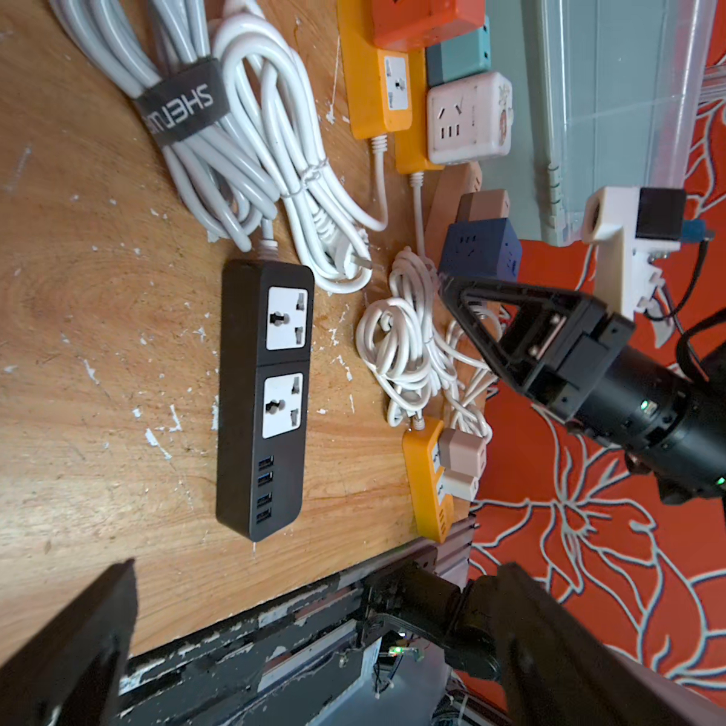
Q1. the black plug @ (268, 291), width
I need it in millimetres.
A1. 55 millimetres

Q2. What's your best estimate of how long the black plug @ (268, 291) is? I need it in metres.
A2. 0.155 metres

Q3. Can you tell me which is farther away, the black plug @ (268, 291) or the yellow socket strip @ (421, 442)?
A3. the yellow socket strip

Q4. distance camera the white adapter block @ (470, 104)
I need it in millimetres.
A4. 321 millimetres

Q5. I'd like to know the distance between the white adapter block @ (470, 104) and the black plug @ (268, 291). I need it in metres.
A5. 0.232 metres

